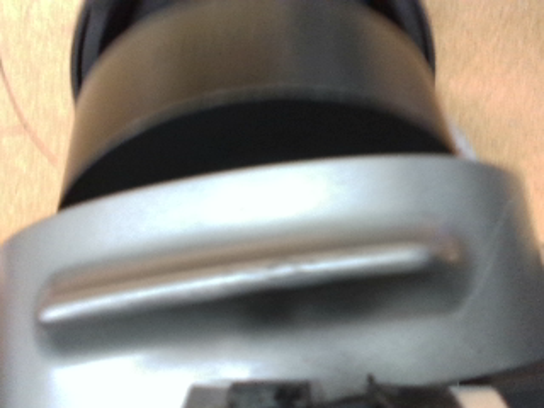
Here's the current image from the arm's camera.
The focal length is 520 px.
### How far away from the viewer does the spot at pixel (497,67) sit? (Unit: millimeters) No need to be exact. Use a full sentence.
The z-distance from the camera to the spot at pixel (497,67) is 459 mm.

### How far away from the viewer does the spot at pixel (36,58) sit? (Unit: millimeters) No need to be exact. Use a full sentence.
The z-distance from the camera to the spot at pixel (36,58) is 436 mm.

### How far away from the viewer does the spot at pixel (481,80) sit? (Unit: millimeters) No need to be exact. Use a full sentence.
The z-distance from the camera to the spot at pixel (481,80) is 465 mm.

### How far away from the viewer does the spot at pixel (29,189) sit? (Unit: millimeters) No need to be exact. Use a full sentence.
The z-distance from the camera to the spot at pixel (29,189) is 504 mm.

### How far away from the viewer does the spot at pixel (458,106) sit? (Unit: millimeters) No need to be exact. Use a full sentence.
The z-distance from the camera to the spot at pixel (458,106) is 477 mm.

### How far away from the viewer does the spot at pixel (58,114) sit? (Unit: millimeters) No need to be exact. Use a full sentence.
The z-distance from the camera to the spot at pixel (58,114) is 464 mm.

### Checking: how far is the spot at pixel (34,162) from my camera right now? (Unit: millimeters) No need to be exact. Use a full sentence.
From where the picture was taken, the spot at pixel (34,162) is about 488 mm away.

